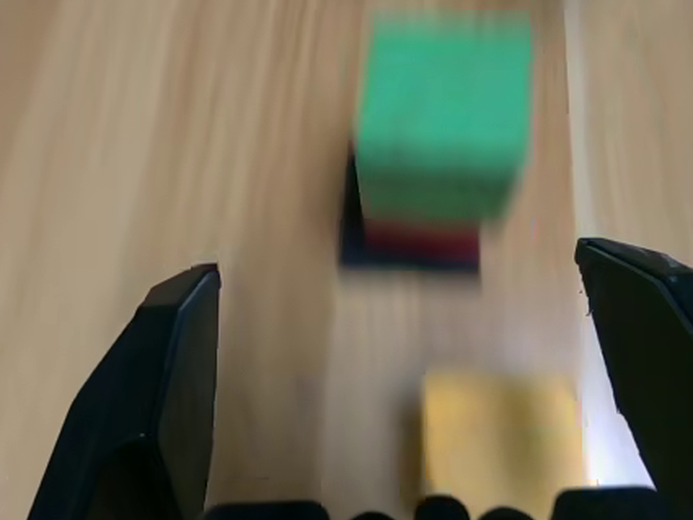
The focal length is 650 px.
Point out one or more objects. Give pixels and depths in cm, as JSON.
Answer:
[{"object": "yellow block", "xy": [501, 440], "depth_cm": 16.4}, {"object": "green block", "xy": [441, 114], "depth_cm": 16.1}, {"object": "red block", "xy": [421, 240], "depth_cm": 22.7}]

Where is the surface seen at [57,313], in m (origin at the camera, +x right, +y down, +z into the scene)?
(-0.104, 0.019, 0.228)

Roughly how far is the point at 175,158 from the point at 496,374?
0.14 meters

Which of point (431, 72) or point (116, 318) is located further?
point (116, 318)

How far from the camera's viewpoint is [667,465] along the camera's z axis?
93 millimetres

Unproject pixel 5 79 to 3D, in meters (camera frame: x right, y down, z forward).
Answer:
(-0.145, -0.077, 0.266)

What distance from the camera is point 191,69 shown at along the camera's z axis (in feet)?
0.88

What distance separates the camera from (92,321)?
0.743 feet

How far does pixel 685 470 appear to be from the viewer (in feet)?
0.29

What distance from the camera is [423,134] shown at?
15.9 cm

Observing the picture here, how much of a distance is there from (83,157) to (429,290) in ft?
0.48

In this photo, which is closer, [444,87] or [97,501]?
[97,501]

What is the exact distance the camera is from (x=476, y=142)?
0.16m

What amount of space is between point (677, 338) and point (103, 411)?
0.251 ft

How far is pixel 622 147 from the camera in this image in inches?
9.55

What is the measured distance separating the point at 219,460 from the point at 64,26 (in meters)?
0.20

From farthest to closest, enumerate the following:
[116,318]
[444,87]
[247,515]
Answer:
[116,318] → [444,87] → [247,515]

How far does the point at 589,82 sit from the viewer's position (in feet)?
0.83
